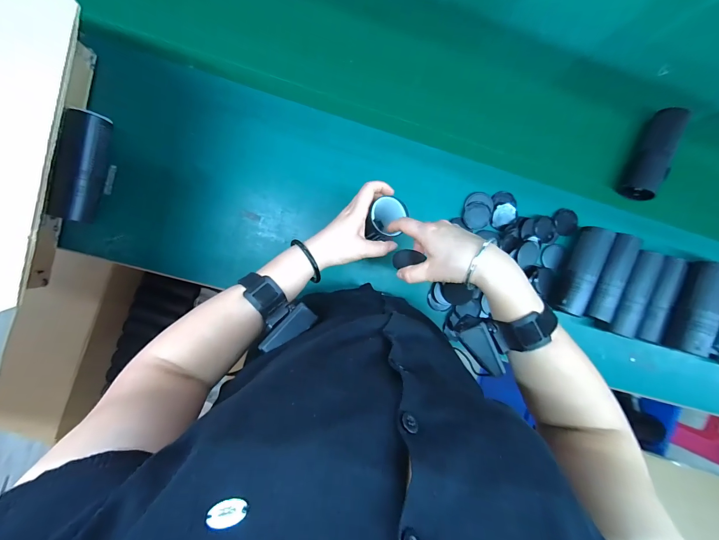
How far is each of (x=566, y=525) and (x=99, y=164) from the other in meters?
0.694

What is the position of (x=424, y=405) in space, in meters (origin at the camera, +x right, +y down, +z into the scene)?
(0.042, 0.087, 0.198)

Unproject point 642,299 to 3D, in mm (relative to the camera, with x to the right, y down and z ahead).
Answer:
(515, 54, 561)

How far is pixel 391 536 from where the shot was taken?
14.7 centimetres

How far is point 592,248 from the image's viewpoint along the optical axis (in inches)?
22.11

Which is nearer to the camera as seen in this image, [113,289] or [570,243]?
[570,243]

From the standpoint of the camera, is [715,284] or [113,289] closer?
[715,284]

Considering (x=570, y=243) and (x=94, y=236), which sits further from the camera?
(x=570, y=243)

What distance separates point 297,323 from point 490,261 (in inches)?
8.68

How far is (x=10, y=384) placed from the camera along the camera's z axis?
0.846 meters

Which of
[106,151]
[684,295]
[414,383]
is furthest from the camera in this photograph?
[684,295]

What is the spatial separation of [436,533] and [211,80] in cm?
66.4

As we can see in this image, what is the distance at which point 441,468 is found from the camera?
17.0 centimetres

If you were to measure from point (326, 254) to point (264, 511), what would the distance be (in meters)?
0.271

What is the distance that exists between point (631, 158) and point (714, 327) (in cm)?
33.3

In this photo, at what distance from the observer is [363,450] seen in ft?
0.553

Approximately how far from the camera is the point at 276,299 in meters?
0.346

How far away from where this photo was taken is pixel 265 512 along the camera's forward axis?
0.139m

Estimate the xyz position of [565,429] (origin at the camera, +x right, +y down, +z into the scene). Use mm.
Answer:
(214, 165, 319)

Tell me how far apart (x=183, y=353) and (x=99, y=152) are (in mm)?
413

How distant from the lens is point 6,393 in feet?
2.772

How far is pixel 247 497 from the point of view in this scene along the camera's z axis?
142 mm

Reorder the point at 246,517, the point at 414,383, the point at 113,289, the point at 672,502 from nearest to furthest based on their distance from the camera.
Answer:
the point at 246,517
the point at 414,383
the point at 113,289
the point at 672,502
